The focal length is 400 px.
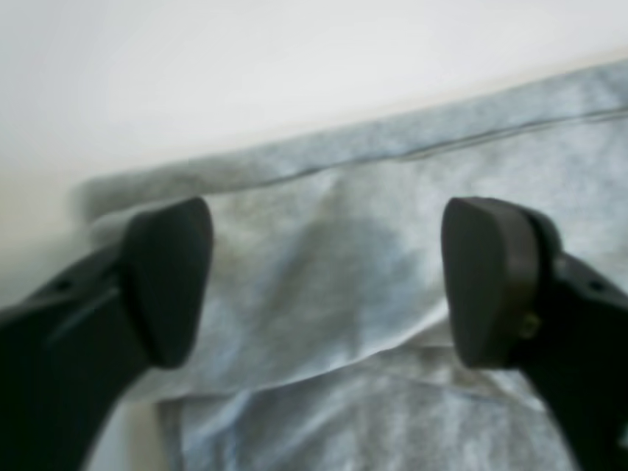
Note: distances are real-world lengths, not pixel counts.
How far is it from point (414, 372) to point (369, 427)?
0.03 metres

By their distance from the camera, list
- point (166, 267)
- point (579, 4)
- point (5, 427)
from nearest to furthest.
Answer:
point (5, 427)
point (166, 267)
point (579, 4)

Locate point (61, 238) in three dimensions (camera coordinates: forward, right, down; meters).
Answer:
(0.180, -0.109, 0.002)

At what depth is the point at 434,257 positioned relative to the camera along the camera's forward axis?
0.15 meters

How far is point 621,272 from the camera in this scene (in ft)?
0.47

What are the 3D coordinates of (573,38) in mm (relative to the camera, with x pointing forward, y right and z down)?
(147, 98, -74)

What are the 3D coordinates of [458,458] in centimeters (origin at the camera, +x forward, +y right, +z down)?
(14.6, 5.5, 8.5)

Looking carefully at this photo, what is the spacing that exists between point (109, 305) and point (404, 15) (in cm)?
14.8

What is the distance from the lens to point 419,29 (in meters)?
0.16

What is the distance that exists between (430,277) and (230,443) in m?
0.10

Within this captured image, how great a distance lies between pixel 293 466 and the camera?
15.2 centimetres

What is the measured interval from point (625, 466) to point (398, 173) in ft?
0.38

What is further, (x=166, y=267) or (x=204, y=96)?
(x=204, y=96)

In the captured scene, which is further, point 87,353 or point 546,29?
point 546,29

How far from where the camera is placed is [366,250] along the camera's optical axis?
0.15 meters

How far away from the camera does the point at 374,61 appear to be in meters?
0.16

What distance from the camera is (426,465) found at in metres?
0.15

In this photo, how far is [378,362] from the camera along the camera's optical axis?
152 millimetres

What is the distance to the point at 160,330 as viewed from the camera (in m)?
0.09

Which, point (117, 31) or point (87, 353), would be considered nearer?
point (87, 353)

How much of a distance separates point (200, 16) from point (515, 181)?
0.14 m

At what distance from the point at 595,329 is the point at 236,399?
5.14 inches

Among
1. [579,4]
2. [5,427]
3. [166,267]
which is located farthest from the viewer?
[579,4]
